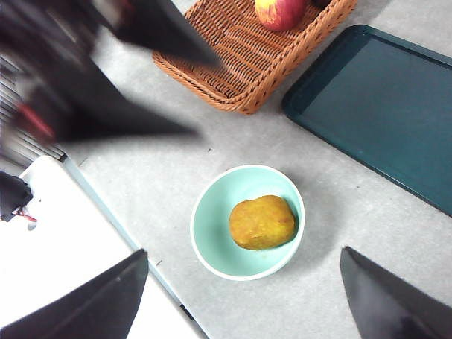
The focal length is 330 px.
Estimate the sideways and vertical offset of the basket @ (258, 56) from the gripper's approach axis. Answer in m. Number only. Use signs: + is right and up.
[0.021, 0.060]
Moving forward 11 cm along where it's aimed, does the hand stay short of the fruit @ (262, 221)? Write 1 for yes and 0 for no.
1
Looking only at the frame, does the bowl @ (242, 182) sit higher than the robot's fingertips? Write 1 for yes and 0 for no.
1
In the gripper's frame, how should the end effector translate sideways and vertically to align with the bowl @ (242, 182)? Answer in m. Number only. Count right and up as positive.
[-0.002, -0.072]
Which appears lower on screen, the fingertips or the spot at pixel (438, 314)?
the spot at pixel (438, 314)
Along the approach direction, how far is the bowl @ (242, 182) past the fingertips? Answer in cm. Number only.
25.1
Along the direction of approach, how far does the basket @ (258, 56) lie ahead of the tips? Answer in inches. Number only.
16.1
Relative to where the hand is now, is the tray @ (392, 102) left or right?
right
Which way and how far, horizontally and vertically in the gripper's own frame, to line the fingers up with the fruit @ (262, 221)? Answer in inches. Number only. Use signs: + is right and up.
[0.7, -3.7]
